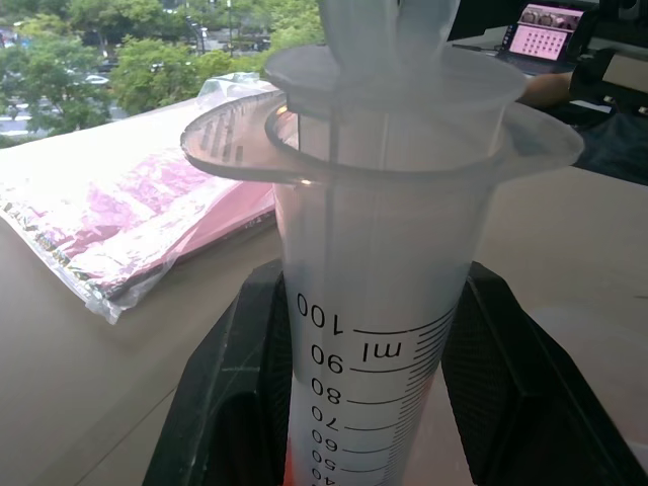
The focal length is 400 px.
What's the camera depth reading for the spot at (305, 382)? 8.0 cm
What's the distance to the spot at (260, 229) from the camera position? 40.7 cm
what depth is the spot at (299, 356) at 7.8 cm
